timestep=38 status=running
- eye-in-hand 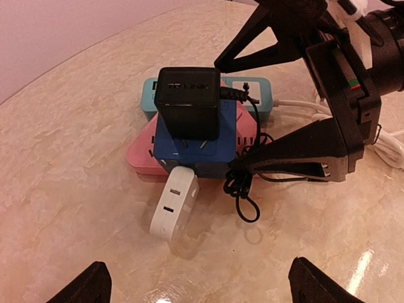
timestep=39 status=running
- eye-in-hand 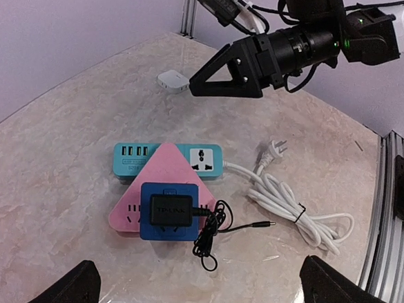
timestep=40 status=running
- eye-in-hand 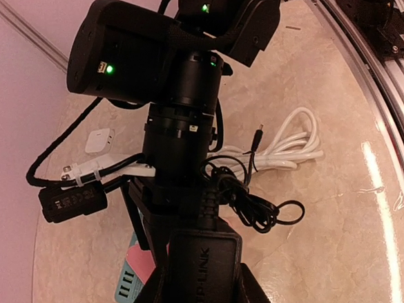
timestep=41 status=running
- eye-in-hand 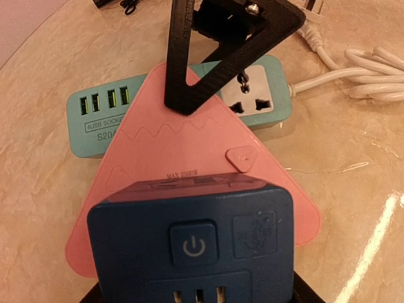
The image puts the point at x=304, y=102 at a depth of 19.1 centimetres.
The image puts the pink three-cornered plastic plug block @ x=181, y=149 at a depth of 12.5 centimetres.
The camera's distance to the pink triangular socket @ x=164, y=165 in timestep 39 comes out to 30.8 centimetres.
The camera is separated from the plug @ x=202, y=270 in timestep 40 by 7.8 centimetres.
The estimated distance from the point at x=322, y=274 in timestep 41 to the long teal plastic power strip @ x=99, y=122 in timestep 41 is 18.4 centimetres.
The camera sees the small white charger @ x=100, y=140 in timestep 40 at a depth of 47.5 centimetres.
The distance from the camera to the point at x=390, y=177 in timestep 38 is 23.7 centimetres.
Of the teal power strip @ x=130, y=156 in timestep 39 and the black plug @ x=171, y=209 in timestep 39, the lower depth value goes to the black plug.
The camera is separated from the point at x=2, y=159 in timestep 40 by 42.8 centimetres.
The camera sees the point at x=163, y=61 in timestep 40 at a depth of 16.3 centimetres.
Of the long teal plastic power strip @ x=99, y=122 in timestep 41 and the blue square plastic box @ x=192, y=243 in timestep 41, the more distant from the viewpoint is the long teal plastic power strip.
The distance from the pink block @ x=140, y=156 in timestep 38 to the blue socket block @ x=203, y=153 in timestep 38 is 7.6 centimetres.
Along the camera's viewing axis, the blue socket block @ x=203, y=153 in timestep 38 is 16.9 centimetres out.
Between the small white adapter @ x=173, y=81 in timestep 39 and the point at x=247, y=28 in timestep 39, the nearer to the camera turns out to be the point at x=247, y=28 in timestep 39.
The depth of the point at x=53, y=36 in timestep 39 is 40.6 centimetres.
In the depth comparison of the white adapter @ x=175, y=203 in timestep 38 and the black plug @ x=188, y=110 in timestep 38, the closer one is the black plug.
